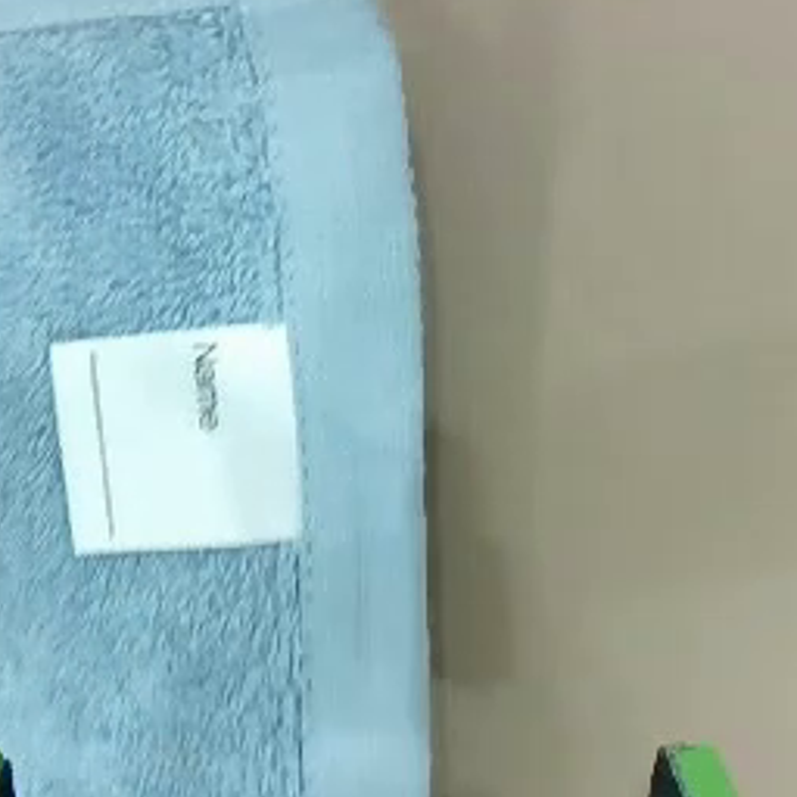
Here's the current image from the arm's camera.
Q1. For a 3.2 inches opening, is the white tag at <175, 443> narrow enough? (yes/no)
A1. yes

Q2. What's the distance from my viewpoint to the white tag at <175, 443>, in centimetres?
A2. Around 16.7 centimetres.

